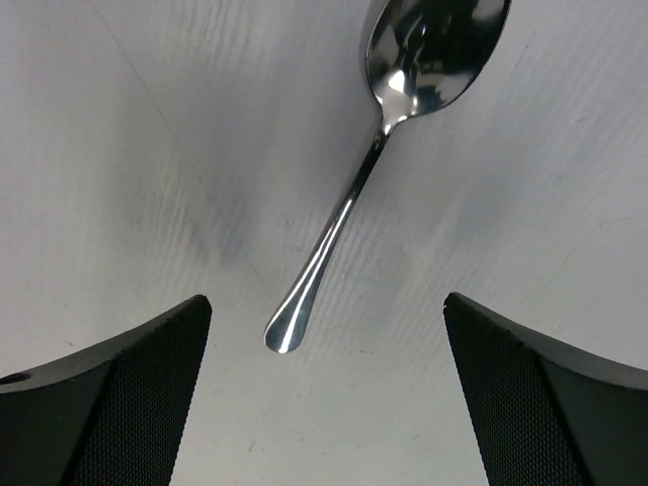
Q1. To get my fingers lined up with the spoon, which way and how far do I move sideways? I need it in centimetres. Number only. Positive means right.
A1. 3.1

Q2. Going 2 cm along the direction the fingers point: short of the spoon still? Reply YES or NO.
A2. YES

